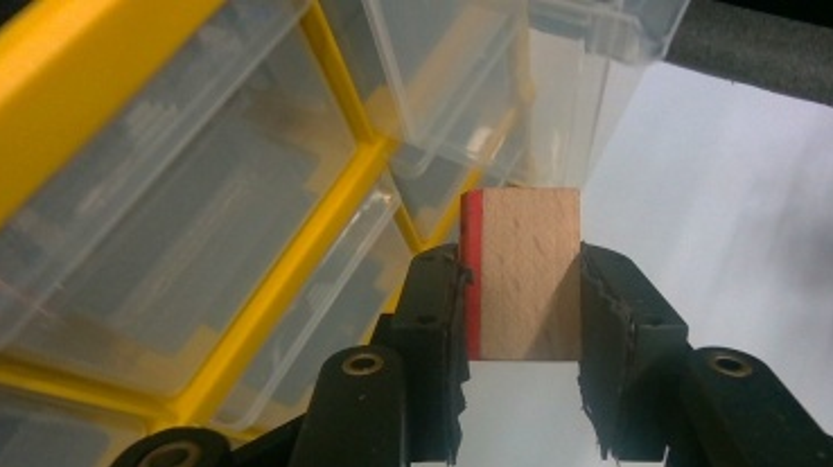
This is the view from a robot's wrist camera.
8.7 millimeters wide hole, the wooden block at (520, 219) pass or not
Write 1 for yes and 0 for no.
0
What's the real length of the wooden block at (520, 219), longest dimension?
~32 millimeters
